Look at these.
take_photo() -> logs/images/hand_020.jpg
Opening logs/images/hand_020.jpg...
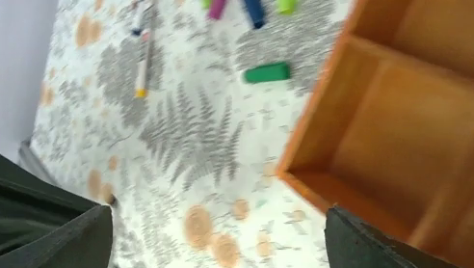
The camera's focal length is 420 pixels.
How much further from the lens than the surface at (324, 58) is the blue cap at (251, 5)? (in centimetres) My estimate is 4.5 centimeters.
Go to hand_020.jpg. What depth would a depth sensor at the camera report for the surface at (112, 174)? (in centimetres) Roughly 49.5 centimeters.
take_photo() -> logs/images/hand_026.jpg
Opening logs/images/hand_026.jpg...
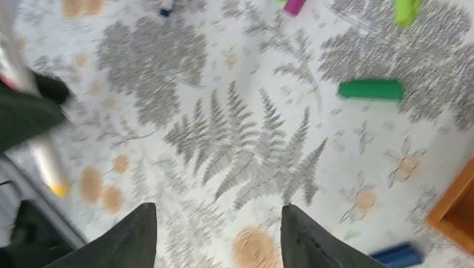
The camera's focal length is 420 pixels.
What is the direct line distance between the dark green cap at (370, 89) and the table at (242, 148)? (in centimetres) I get 11.2 centimeters.
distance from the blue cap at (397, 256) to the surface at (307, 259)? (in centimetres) Straight line: 18.8 centimeters.
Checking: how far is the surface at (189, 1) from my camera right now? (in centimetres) Roughly 38.8 centimeters from the viewpoint.
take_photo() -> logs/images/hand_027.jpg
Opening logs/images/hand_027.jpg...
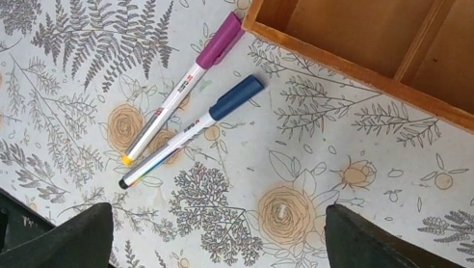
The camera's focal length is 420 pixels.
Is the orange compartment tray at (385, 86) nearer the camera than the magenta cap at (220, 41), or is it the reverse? I'd say the orange compartment tray.
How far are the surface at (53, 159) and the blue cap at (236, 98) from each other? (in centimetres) 19.6 centimeters or so.
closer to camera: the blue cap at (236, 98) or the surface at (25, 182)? Should be the blue cap at (236, 98).
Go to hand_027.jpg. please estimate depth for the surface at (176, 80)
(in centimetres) It's roughly 31.5 centimeters from the lens.
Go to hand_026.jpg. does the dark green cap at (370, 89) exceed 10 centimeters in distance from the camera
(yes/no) yes
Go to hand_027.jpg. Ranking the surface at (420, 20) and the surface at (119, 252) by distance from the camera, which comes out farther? I'd go with the surface at (119, 252).
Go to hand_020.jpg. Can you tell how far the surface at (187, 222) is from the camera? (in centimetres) Estimated at 38.5 centimeters.
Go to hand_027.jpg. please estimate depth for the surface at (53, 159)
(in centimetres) 37.4 centimeters or so.
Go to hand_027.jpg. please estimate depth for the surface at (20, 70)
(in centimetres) Its depth is about 39.2 centimeters.
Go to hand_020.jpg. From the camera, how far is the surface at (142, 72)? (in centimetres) I'd estimate 45.1 centimeters.
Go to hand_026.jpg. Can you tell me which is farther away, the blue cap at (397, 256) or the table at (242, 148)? The table is the farther one.
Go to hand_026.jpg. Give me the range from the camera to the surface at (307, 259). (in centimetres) About 9.8 centimeters.
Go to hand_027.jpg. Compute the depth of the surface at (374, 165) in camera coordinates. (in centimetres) Its depth is about 25.4 centimeters.
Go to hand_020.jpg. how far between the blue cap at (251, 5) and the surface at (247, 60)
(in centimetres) Somewhere around 4.3 centimeters.
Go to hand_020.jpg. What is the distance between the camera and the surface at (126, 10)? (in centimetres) About 50.5 centimeters from the camera.
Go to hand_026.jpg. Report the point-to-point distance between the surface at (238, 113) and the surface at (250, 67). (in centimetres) Straight line: 3.9 centimeters.
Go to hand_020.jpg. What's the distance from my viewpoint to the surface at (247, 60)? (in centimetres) 34.7 centimeters.
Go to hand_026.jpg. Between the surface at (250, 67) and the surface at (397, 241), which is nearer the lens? the surface at (397, 241)
